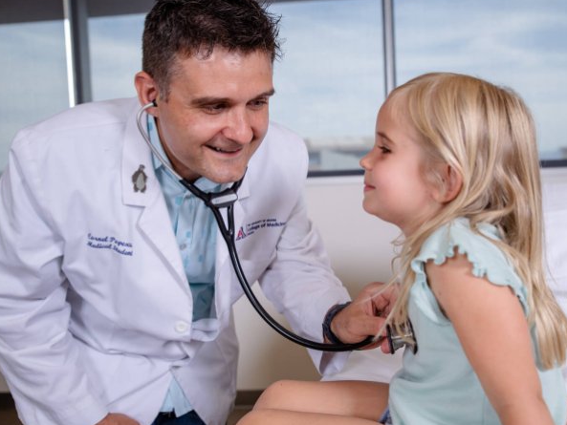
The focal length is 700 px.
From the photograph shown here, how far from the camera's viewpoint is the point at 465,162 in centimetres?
97

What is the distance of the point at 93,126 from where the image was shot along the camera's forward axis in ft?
4.59

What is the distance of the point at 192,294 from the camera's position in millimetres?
1466

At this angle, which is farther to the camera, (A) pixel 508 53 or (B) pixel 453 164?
(A) pixel 508 53

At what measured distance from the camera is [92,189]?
4.43ft

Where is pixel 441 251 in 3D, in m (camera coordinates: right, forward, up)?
(0.21, 0.92, -0.05)

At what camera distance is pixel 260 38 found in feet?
4.07

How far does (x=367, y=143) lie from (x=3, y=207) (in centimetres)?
149

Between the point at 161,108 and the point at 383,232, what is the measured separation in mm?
1202

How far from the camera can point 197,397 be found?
1.46 m

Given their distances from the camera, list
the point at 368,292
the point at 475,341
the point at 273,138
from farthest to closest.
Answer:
the point at 273,138
the point at 368,292
the point at 475,341

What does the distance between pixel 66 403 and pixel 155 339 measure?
0.67 feet

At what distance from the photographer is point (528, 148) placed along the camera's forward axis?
101 cm

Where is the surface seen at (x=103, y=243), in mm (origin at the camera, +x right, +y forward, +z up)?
(-346, 1357, -59)

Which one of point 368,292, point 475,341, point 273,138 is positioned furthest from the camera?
point 273,138

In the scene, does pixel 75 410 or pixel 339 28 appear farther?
pixel 339 28

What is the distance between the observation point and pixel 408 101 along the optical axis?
1.03m

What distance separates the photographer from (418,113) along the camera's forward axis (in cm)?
102

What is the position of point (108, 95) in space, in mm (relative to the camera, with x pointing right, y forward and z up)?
(-663, 2667, 442)

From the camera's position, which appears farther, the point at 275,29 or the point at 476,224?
the point at 275,29

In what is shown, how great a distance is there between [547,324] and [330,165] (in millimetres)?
1673

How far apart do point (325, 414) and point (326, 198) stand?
137 cm

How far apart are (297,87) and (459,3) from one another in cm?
64
